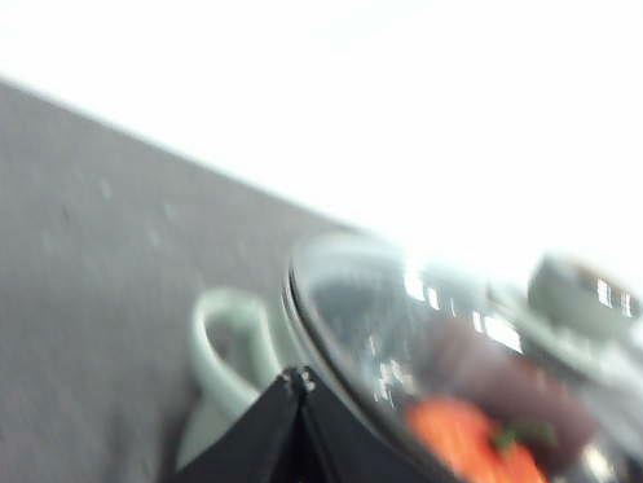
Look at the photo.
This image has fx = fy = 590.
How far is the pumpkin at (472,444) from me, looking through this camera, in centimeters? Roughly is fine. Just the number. 28
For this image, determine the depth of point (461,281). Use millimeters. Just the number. 360
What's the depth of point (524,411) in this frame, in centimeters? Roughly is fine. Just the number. 31
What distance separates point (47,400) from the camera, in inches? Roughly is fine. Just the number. 12
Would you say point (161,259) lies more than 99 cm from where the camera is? No
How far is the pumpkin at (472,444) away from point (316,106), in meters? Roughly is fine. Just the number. 0.58
